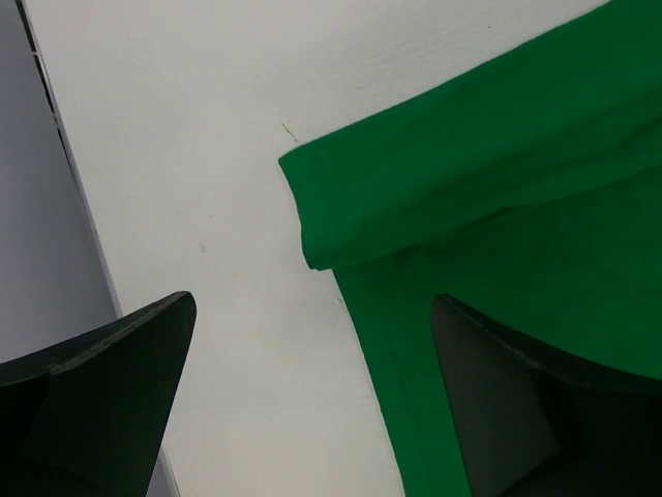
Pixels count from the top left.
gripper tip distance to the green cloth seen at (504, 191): 6 in.
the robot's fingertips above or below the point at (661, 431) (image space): Above.
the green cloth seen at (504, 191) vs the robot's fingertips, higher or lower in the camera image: Higher.
